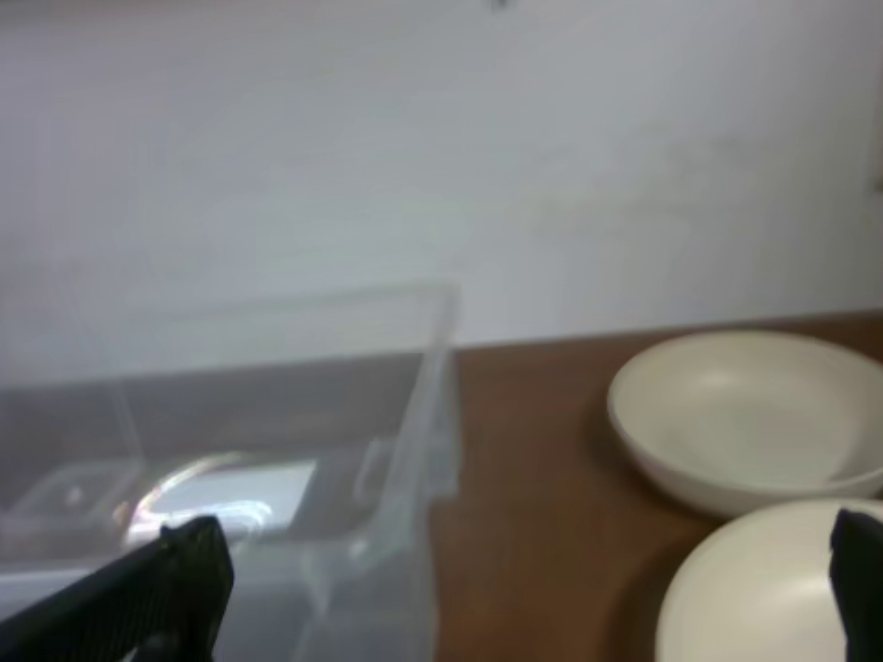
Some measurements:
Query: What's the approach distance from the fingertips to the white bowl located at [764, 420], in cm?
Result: 32.2 cm ahead.
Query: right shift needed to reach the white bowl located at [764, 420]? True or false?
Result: True
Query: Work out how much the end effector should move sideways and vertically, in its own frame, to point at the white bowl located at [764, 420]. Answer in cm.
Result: The gripper should go 19.2 cm to the right and 18.6 cm down.
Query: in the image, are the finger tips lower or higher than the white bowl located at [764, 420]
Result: In the image, the finger tips appear lower than the white bowl located at [764, 420].
